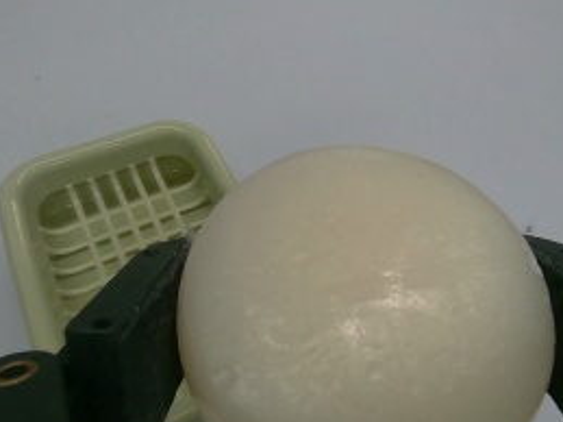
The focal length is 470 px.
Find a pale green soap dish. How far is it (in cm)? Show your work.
Location: (98, 229)
Endpoints: (16, 279), (190, 124)
Apparent span = √((190 - 16)² + (279 - 124)²) = 233 px
Real span ≈ 8.9 cm
Depth = focal length × real span / apparent span = 470 × 8.9 / 233 = 18.0 cm
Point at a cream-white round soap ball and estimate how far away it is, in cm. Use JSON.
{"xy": [366, 327], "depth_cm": 6.8}
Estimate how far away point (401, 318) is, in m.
0.069
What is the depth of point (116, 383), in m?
0.066
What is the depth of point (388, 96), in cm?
26.9
